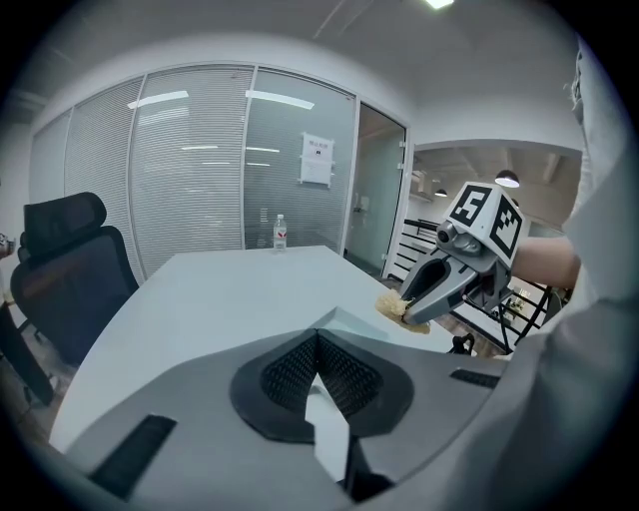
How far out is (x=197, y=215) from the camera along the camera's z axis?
0.98m

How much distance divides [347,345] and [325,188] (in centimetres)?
146.3

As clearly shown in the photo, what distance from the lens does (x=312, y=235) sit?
1.48 m

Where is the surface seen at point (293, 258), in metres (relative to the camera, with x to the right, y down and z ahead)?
(-0.120, 0.017, 0.751)

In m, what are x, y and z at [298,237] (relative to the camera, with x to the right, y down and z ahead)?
(-0.181, -0.179, 1.428)

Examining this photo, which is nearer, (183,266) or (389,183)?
(183,266)

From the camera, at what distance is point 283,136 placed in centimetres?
105.2

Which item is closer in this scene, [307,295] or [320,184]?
[307,295]

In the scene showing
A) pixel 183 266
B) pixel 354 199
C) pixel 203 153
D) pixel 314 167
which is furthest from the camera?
pixel 354 199

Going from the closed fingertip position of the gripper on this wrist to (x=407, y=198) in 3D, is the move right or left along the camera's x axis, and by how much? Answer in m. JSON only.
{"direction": "right", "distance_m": 1.192}

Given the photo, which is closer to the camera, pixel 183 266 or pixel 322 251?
pixel 183 266

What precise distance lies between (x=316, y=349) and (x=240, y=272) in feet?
1.85

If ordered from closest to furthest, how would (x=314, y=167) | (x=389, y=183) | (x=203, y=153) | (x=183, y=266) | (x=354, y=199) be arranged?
(x=183, y=266), (x=203, y=153), (x=314, y=167), (x=389, y=183), (x=354, y=199)

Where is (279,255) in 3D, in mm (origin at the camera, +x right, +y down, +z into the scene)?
(-203, -4, 793)

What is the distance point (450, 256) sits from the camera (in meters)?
0.16

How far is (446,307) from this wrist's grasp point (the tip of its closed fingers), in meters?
0.14

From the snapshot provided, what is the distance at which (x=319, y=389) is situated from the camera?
0.624 feet

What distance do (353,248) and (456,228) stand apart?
224.9cm

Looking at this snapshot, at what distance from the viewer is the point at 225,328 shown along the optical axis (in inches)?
12.16

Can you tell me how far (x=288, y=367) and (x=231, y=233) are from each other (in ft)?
4.28

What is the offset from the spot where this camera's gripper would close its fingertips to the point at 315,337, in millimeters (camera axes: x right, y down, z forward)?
(-9, 3, -13)

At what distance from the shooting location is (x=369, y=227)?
2121 millimetres

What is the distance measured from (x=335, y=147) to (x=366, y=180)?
893 mm

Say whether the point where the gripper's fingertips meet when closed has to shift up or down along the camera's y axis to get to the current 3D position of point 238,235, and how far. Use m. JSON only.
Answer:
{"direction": "up", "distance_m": 0.227}

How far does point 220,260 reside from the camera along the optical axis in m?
0.65

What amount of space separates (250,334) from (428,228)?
86.66 inches

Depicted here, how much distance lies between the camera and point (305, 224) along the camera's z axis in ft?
4.63
